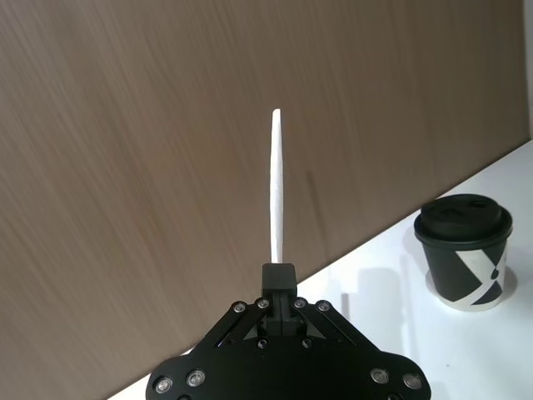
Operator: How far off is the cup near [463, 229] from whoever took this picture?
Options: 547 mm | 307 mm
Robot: 307 mm
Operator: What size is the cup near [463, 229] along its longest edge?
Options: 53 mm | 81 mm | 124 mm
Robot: 124 mm
